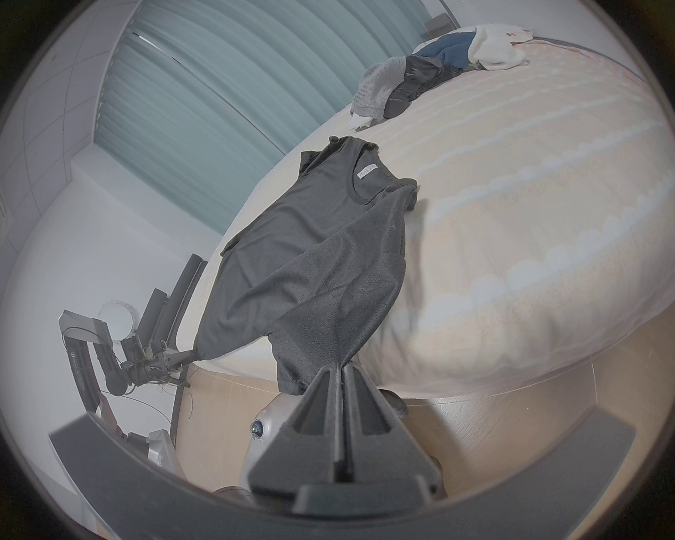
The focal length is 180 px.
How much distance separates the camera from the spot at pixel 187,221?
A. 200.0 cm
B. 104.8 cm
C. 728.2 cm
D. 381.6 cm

A.

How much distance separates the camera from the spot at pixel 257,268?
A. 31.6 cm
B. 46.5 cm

A.

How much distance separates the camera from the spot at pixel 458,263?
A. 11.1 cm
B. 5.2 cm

A.

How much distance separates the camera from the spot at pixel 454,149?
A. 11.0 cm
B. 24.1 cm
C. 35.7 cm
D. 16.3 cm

D.

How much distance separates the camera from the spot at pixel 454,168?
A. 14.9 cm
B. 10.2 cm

A.

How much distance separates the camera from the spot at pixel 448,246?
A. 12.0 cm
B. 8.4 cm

A.

